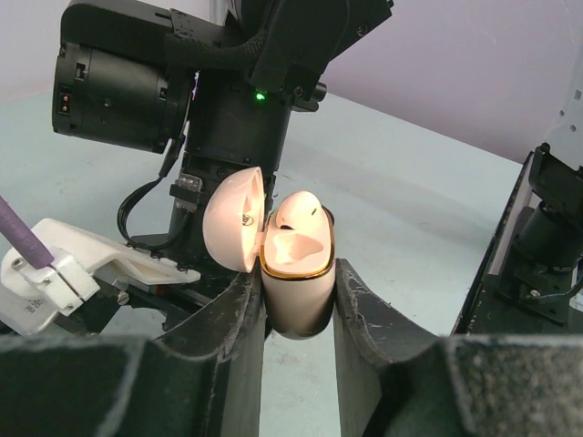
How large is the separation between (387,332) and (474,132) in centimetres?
74.7

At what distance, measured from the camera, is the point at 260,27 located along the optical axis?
17.1cm

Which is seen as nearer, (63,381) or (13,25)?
(63,381)

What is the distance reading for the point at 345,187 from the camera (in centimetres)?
53.2

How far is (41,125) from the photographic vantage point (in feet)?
1.871

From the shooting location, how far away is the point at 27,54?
62.1 centimetres

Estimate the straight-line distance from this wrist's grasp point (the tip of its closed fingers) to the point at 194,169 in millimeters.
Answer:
97

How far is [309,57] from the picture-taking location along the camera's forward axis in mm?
176

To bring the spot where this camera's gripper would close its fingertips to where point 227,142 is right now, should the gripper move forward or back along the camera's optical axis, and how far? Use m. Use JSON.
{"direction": "forward", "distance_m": 0.057}

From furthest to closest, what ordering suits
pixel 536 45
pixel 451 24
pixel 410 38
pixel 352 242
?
pixel 410 38
pixel 451 24
pixel 536 45
pixel 352 242

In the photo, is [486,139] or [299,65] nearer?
[299,65]

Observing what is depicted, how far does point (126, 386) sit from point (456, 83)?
0.783m

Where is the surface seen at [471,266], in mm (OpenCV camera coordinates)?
(204, 54, 434)

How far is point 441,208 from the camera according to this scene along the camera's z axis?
51.9 cm

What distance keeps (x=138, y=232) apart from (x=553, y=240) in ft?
1.439

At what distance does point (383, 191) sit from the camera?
532 mm

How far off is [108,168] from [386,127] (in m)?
0.461

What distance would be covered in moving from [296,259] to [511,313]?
0.354 m

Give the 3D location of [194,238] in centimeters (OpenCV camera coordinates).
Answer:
(-5.2, 1.1, 21.5)

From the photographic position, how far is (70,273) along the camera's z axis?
158 millimetres

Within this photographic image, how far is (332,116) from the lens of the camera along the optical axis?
707 mm

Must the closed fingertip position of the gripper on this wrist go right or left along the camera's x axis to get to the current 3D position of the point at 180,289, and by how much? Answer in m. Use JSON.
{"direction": "left", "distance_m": 0.061}

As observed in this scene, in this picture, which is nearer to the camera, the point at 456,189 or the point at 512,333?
the point at 512,333

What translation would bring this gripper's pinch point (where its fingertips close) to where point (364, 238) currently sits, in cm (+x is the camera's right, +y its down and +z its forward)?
(8.1, 0.5, 30.2)

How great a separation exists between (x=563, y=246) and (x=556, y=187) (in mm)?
75

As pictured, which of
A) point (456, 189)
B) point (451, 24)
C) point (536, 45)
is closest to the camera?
point (456, 189)

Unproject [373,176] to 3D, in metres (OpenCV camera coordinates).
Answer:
(0.119, -0.061, 0.560)
